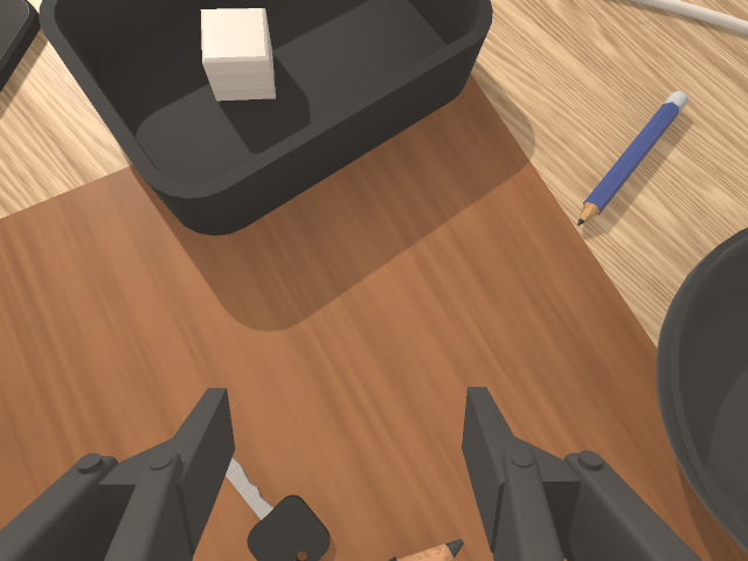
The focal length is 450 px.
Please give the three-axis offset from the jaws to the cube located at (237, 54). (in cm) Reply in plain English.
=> Move 4.6 cm left, 10.2 cm up and 9.8 cm forward.
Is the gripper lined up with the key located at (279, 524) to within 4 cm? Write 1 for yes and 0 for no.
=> 0
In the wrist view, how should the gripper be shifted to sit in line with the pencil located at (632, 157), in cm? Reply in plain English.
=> Slide 13.0 cm right and 6.0 cm up.
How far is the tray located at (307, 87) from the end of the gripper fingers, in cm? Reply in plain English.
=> Something like 15.5 cm.
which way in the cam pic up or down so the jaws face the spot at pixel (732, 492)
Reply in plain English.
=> In the picture, down.
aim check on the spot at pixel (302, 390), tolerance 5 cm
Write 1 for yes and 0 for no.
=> 1
